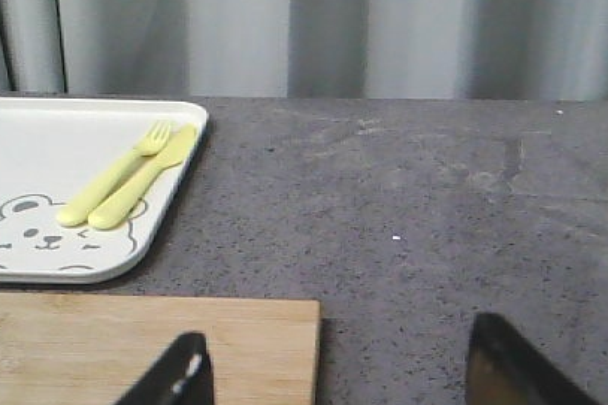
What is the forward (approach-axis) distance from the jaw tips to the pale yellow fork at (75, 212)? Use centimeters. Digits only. 36.7
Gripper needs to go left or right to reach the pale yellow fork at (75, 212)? left
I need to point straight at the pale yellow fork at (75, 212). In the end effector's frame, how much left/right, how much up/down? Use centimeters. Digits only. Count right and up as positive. -18.2, -13.0
